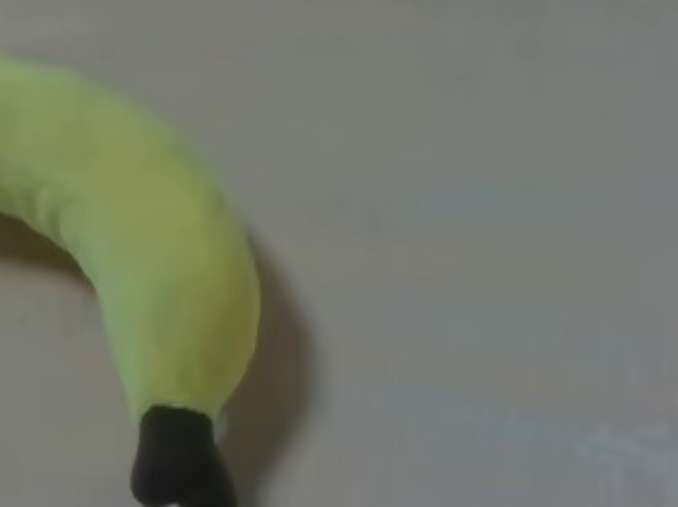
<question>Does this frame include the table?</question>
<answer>Yep</answer>
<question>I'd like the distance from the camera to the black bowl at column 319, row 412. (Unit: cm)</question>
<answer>Not in the image</answer>
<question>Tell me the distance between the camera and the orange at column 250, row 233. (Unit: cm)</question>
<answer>Orange not found</answer>
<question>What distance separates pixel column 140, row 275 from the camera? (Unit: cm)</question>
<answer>37.5</answer>
